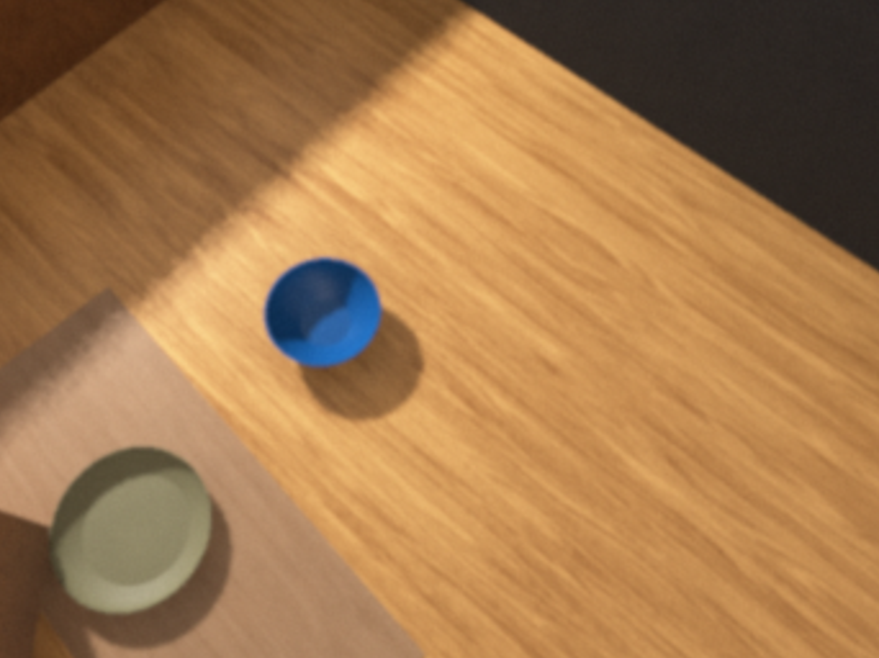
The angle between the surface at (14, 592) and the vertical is 0 deg.
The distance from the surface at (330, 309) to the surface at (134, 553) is 13 inches.
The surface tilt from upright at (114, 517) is 90 deg.
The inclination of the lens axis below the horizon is 69 deg.
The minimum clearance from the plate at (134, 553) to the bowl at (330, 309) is 6 inches.
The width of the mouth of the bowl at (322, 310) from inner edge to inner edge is 5 inches.
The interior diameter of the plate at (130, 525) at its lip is 6 inches.
